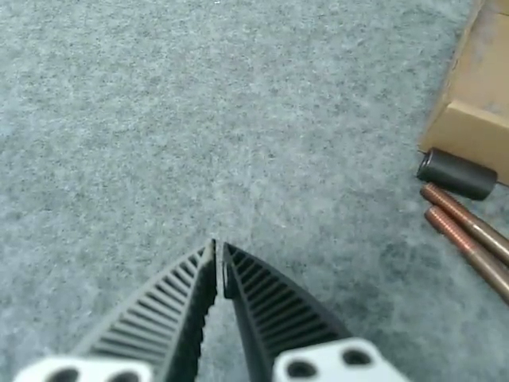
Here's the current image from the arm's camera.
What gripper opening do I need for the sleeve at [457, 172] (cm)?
1.8 cm.

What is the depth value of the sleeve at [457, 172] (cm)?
18.3 cm.

